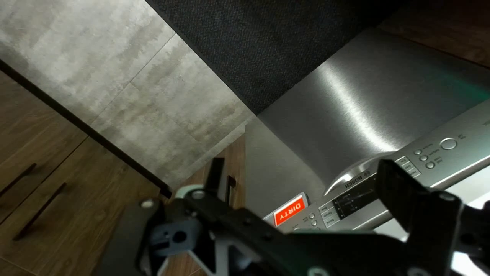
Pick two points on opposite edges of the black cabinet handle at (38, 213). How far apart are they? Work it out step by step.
Real size ≈ 23.3 cm
Edges: (15, 240), (66, 184)
Apparent size = √((66 - 15)² + (240 - 184)²) = 76 px
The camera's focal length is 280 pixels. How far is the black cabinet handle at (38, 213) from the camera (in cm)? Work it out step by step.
Distance = focal length · real size / apparent size = 280 · 23.3 / 76 = 85.8 cm
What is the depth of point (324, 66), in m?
1.025
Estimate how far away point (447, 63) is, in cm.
59.2
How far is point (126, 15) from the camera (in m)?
1.041
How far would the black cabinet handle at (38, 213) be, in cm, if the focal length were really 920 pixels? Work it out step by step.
Distance = focal length · real size / apparent size = 920 · 23.3 / 76 = 282.1 cm
